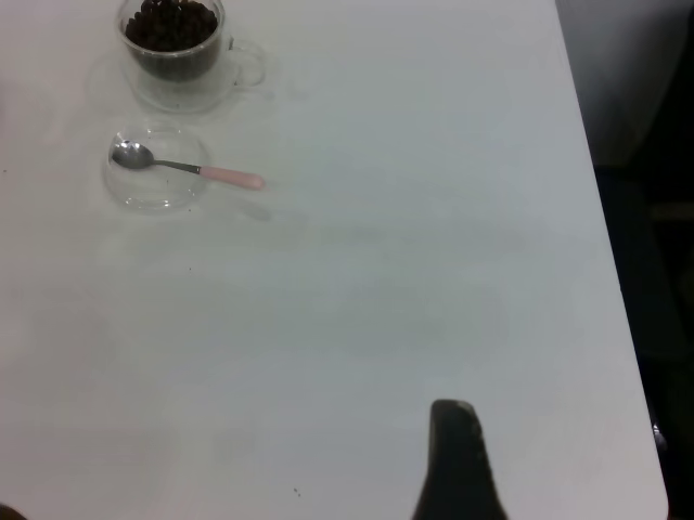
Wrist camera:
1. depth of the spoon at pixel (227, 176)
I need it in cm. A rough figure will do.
56
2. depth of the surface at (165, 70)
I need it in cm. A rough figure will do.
55
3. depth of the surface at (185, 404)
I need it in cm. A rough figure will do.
47
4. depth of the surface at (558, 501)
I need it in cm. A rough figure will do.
45
